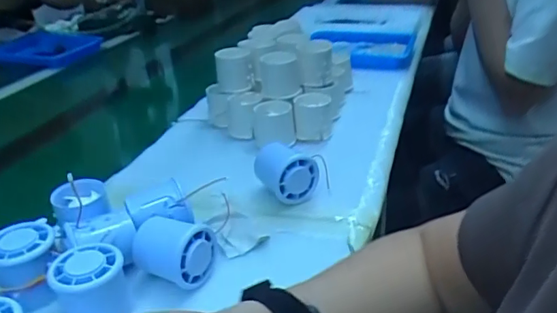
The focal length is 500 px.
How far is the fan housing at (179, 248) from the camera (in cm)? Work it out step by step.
Edge pixels: (132, 252), (215, 252)
Physical size ~ 7.5 cm
Apparent size = 215 - 132 = 83 px
Distance from the camera = focal length * physical size / apparent size = 500 * 7.5 / 83 = 45.2 cm
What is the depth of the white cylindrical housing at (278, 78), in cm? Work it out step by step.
Edge pixels: (280, 51), (280, 99)
Physical size ~ 6.9 cm
Apparent size = 99 - 51 = 48 px
Distance from the camera = focal length * physical size / apparent size = 500 * 6.9 / 48 = 71.9 cm
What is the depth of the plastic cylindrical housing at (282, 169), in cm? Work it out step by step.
Edge pixels: (255, 158), (316, 186)
Physical size ~ 7.7 cm
Apparent size = sqrt((316 - 255)**2 + (186 - 158)**2) = 67 px
Distance from the camera = focal length * physical size / apparent size = 500 * 7.7 / 67 = 57.5 cm
